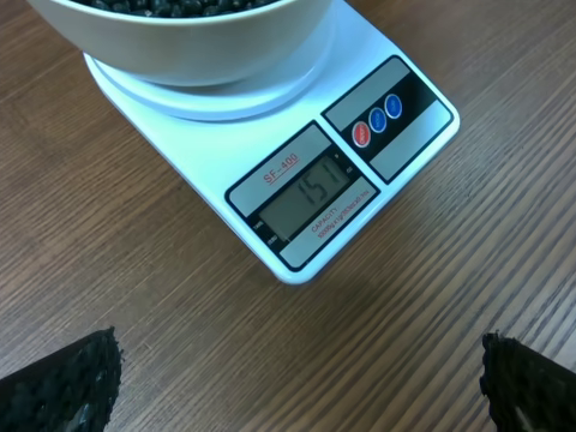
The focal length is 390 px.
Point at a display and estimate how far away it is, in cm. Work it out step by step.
Position in the image: (312, 191)
Endpoints: (271, 228), (337, 168)
Size in pixels = sqrt((337 - 271)**2 + (228 - 168)**2) = 89 px
Physical size ~ 5.0 cm
Distance from the camera = focal length * physical size / size in pixels = 390 * 5.0 / 89 = 21.9 cm
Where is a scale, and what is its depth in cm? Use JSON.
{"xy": [299, 144], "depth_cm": 21.4}
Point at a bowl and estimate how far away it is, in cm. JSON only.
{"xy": [210, 49], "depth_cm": 14.8}
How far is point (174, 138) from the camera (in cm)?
20.5
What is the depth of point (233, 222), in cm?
19.8
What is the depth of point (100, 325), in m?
0.195
